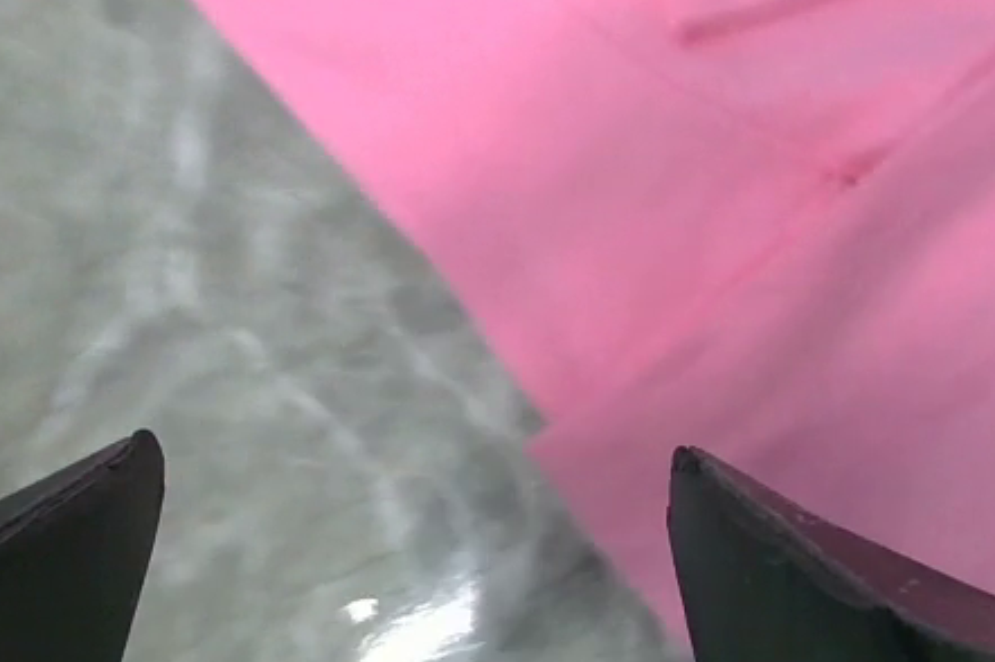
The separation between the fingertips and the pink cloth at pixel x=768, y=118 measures fifteen centimetres.
